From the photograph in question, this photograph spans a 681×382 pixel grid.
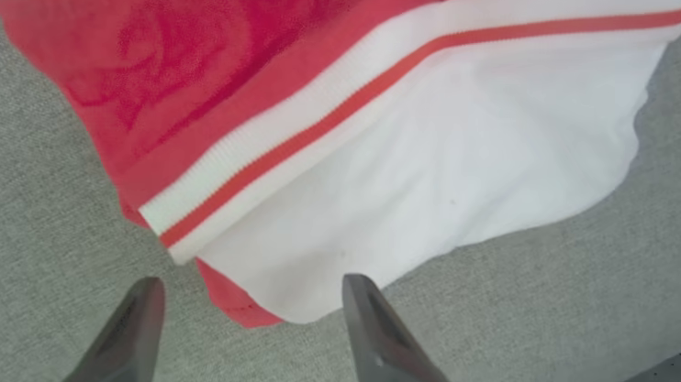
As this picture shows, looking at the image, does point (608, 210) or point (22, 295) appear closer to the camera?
point (22, 295)

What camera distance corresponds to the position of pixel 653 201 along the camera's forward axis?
0.186 m

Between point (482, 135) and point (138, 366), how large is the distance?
11.7 centimetres

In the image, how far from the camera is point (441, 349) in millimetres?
181

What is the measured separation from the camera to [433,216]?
0.481 ft

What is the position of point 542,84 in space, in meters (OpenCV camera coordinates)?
(0.061, -0.032, 0.151)

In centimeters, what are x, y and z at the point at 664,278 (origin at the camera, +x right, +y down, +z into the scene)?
(12.4, 3.4, 19.4)

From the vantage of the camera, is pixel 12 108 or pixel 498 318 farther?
pixel 498 318

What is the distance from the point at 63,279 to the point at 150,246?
0.110 ft

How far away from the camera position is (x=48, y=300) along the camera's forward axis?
0.471 ft

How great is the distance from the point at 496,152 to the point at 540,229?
0.145 ft

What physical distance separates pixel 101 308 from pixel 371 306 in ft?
0.353

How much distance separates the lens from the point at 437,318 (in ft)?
0.581

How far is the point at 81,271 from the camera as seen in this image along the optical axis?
14.4 centimetres

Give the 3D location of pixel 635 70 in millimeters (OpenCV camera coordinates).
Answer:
(91, -37, 157)

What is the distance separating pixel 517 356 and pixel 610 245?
55 mm

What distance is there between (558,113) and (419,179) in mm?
50

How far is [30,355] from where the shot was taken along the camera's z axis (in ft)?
0.478

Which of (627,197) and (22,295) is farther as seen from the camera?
(627,197)

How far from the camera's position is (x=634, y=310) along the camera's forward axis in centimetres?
19.5

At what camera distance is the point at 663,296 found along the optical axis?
7.71 inches
